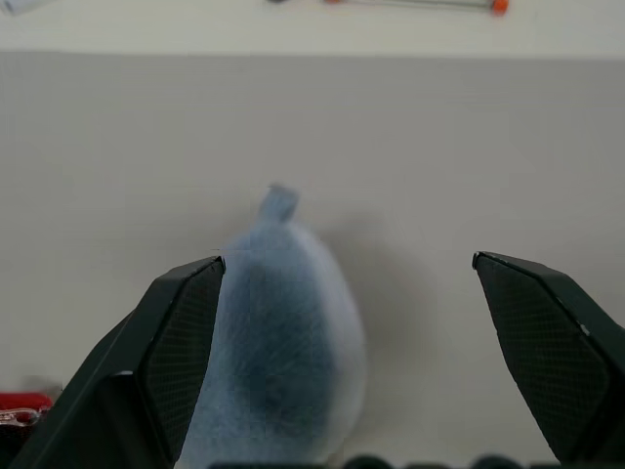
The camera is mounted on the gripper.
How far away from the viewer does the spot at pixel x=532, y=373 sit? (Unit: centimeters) 7.9 centimetres.
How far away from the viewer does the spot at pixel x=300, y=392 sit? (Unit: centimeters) 10.5 centimetres.
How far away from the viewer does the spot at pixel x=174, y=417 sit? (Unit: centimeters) 7.0 centimetres.
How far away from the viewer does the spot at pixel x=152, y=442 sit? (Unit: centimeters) 6.5 centimetres.
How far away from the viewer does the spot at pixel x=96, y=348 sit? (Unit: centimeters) 6.5 centimetres.
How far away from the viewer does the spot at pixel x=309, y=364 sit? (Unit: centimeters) 10.7 centimetres.
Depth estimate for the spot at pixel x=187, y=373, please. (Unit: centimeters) 7.7 centimetres.
